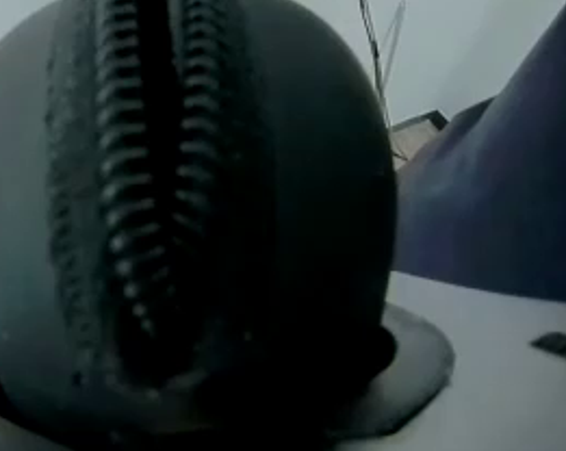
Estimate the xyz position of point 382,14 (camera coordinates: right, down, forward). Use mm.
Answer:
(269, -471, 688)

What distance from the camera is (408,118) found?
1.115 meters

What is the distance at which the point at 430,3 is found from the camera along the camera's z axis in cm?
73.5

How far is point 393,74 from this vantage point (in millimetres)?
884

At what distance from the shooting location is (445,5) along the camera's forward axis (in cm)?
77.2

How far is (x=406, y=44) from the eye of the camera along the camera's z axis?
0.813 meters

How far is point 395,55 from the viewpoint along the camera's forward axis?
2.706ft

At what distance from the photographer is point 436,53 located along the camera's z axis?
0.911m

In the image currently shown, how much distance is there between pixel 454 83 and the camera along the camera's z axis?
110.8cm
